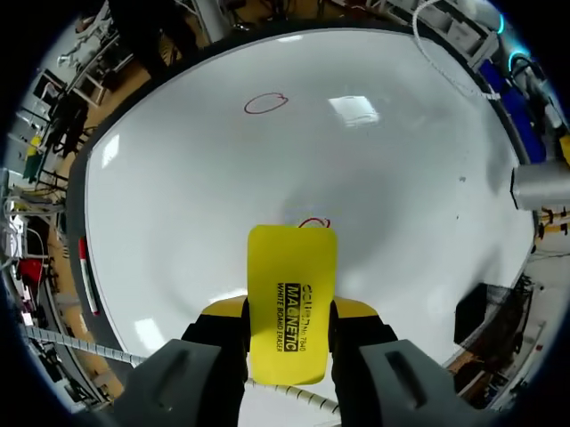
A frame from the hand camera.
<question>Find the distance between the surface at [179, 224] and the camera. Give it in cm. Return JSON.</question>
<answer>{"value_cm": 17.0}</answer>
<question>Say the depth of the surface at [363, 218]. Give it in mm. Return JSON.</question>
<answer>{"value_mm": 163}</answer>
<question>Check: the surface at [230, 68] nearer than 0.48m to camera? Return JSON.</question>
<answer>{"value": true}</answer>
